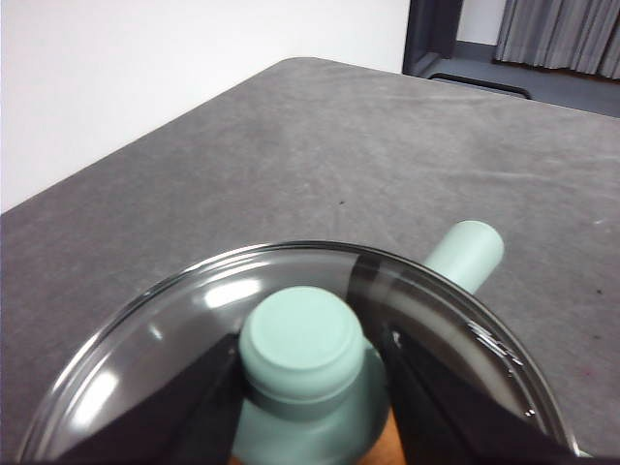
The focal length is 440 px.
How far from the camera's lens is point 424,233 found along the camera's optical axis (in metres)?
0.42

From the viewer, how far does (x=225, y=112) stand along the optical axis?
62.2cm

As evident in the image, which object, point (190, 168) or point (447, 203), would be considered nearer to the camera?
point (447, 203)

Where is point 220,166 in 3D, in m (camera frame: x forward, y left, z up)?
(0.515, 0.113, 0.078)

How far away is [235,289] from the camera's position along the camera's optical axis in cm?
18.4

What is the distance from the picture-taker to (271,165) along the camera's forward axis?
51.7cm

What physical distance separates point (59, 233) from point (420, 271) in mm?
378

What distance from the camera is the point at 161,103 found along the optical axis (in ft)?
1.91

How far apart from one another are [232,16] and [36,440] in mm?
639

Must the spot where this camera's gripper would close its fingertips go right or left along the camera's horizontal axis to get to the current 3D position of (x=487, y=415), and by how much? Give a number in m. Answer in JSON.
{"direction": "right", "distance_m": 0.028}

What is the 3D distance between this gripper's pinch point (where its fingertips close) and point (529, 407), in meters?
0.07

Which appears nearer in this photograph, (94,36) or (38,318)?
(38,318)

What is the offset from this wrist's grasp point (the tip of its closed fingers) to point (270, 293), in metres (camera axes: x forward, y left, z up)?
(0.065, 0.021, 0.004)

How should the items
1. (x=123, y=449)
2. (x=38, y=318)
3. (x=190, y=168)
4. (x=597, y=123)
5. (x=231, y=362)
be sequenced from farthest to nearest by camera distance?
(x=597, y=123)
(x=190, y=168)
(x=38, y=318)
(x=231, y=362)
(x=123, y=449)

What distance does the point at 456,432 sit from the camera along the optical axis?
0.239ft

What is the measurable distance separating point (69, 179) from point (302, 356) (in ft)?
1.59

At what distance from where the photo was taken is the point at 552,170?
1.680 feet

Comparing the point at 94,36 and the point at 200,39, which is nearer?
the point at 94,36

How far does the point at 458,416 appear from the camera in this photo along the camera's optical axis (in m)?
0.08

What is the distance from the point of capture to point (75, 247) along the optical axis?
40.6 cm

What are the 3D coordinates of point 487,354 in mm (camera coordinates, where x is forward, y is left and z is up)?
(146, -56, -40)

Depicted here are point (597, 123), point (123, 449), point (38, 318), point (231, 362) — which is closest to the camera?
point (123, 449)

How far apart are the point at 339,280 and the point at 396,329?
0.07 meters

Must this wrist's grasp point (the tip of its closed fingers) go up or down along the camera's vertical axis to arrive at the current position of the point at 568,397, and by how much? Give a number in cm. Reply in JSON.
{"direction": "down", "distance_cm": 8.1}

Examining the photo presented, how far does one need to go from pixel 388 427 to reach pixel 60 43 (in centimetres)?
49.5

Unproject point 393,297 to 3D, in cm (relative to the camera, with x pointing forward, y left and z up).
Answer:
(16.9, -2.9, -2.5)

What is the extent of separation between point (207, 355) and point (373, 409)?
4.2 centimetres
